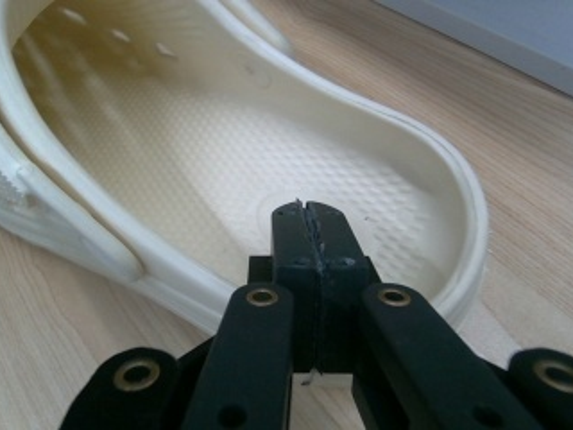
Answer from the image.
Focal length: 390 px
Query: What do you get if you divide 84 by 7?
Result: Dividing 84 by 7 gives 12.
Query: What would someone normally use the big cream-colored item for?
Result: It is a clog-style shoe, normally worn on the foot for casual walking.
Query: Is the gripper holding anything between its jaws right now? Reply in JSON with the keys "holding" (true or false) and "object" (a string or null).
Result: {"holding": false, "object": null}
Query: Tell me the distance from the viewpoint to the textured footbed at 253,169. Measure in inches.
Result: About 6.8 inches.
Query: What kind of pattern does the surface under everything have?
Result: Light wood grain
